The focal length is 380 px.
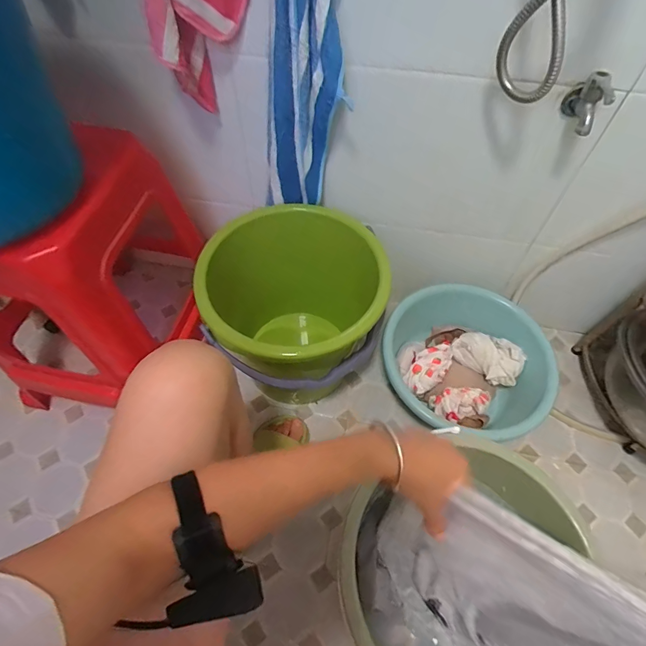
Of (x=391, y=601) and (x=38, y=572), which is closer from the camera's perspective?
(x=38, y=572)

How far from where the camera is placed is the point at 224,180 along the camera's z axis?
797 millimetres

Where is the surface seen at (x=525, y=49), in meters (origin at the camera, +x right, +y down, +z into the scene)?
(0.279, -0.377, 0.531)

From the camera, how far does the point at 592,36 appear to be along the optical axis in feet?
1.66

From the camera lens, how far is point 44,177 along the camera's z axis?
1.582 feet

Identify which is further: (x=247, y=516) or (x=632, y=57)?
(x=632, y=57)

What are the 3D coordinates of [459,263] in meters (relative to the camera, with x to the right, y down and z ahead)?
(0.309, -0.135, 0.872)

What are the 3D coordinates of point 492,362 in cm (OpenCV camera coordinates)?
(36.7, 8.6, 83.4)

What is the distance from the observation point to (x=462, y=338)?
2.859ft

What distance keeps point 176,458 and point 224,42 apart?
57.3 centimetres

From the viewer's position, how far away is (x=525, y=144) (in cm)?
63.3

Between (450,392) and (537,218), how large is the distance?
1.250 feet

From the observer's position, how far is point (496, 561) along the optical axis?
0.39 m

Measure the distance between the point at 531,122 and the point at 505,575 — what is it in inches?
24.68

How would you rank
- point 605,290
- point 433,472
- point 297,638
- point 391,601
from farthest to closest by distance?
point 605,290
point 297,638
point 391,601
point 433,472

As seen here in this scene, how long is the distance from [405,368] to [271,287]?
1.159 feet

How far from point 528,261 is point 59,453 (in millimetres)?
1054

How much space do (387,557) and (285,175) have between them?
0.65 m

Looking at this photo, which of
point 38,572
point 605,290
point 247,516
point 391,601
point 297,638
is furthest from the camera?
point 605,290

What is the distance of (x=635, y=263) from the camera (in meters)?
0.87

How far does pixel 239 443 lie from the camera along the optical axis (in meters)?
0.47

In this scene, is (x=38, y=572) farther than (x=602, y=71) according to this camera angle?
No

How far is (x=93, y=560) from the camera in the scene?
0.820ft
